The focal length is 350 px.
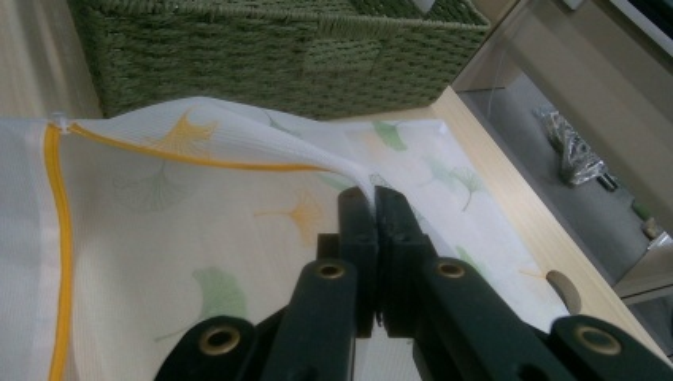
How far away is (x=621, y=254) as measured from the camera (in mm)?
1909

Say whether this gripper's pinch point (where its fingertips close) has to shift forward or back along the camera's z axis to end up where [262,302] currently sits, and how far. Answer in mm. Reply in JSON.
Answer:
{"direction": "forward", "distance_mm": 136}

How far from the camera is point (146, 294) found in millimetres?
223

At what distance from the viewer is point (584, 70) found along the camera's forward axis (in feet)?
4.57

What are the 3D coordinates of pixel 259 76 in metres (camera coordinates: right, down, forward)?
(-0.063, -0.093, 0.284)

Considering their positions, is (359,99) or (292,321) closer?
(292,321)

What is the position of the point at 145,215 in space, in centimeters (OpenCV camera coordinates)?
(-13.8, 1.8, 24.9)

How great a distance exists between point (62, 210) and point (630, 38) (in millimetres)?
1741

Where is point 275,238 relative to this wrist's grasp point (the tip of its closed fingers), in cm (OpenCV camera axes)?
(-5.7, 3.3, 16.6)

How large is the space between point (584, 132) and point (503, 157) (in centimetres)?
125.6

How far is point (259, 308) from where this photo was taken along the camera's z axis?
0.24 metres

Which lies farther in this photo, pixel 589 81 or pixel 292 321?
pixel 589 81

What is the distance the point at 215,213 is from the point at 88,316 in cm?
10.2

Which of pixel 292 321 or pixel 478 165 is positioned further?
pixel 478 165

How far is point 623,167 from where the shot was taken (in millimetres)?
1344

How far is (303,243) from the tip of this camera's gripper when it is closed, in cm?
18.1

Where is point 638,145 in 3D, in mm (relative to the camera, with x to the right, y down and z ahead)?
(1145, -170, 1293)

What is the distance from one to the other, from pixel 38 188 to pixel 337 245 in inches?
9.78

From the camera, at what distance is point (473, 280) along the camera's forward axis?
0.219 feet

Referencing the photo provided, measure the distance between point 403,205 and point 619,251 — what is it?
2430mm

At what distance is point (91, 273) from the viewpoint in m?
0.22

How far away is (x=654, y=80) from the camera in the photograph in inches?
48.60

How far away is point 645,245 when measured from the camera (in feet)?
6.73

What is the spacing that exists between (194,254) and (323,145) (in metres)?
0.17

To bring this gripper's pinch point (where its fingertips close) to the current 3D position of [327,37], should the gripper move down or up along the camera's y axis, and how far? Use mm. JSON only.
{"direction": "up", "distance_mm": 134}

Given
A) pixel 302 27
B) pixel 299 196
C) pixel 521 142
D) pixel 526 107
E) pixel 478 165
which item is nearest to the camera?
pixel 302 27

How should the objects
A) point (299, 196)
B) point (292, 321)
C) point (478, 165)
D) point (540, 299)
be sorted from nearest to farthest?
point (292, 321) < point (299, 196) < point (540, 299) < point (478, 165)
